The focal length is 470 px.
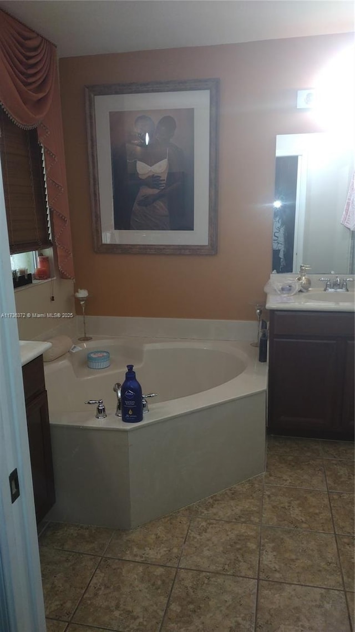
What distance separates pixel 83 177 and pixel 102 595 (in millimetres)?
2514

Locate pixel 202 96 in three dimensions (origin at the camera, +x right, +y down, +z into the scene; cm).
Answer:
(16, -139, 298)

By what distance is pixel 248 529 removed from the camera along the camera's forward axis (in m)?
2.15

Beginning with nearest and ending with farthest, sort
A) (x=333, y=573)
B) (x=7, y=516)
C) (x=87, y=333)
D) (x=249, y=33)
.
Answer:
(x=7, y=516), (x=333, y=573), (x=249, y=33), (x=87, y=333)

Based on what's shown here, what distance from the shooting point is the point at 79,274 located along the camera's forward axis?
134 inches

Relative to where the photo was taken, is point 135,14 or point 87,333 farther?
point 87,333

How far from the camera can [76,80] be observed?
10.2 ft

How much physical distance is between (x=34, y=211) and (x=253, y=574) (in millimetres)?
2280

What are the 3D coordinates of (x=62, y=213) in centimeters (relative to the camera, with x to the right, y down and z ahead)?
(-74, -66, 303)

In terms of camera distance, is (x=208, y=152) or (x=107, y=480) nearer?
(x=107, y=480)

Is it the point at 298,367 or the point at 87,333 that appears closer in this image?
the point at 298,367

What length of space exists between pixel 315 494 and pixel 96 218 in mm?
2203

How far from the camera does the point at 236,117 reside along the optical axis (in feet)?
9.78

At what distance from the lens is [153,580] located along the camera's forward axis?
6.17 feet

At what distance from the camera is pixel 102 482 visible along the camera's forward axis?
2.15 meters

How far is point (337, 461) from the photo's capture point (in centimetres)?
267

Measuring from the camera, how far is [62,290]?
10.7 ft

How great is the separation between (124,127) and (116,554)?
2.51 meters

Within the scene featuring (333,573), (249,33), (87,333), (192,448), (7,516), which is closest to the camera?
(7,516)

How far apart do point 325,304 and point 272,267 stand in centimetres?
57

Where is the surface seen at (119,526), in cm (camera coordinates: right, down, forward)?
(-27, 97, 218)

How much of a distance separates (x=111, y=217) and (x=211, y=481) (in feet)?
6.11

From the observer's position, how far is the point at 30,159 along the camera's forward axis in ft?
9.27
